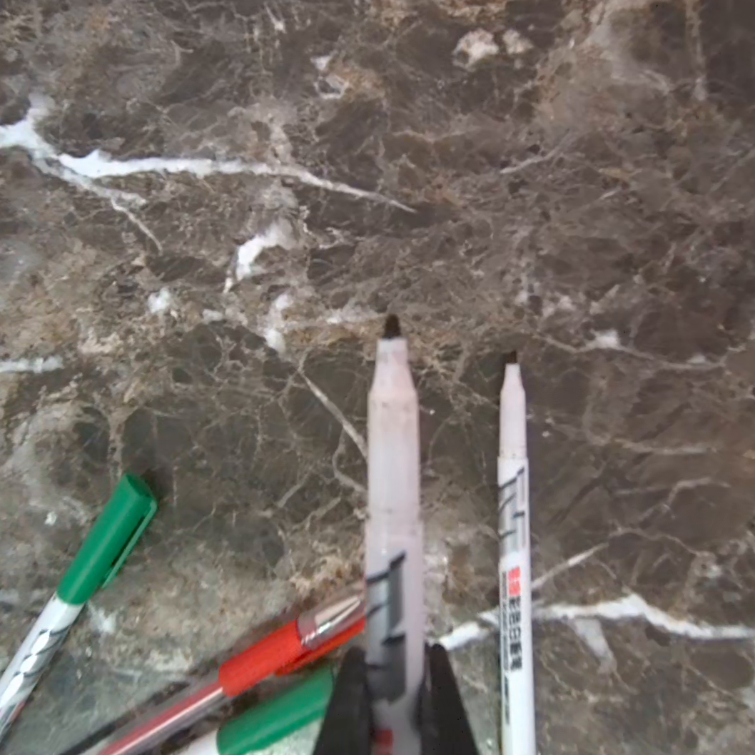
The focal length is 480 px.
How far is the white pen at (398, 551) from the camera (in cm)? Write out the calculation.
Physical span ≈ 1.0 cm
Endpoints: (365, 551), (422, 551)
Apparent span = 422 − 365 = 57 px
Distance = focal length × physical span ÷ apparent span = 480 × 1.0 ÷ 57 = 8.4 cm
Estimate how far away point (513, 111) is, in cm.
17.6
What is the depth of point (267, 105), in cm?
17.8
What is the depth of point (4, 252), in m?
0.177
